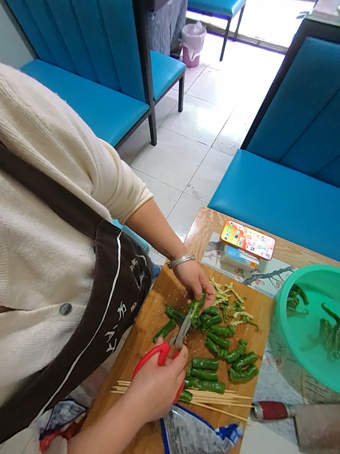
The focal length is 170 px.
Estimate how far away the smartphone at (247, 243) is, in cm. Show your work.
Edges: (222, 229), (273, 251)
Real size across the view ≈ 17.4 cm
Size in pixels = √((273 − 222)² + (251 − 229)²) = 56 px
Distance = focal length × real size ÷ size in pixels = 170 × 17.4 ÷ 56 = 52.8 cm
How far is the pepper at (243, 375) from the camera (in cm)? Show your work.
Edges: (228, 376), (258, 372)
Real size across the view ≈ 7.7 cm
Size in pixels = √((258 − 228)² + (376 − 372)²) = 30 px
Distance = focal length × real size ÷ size in pixels = 170 × 7.7 ÷ 30 = 43.6 cm
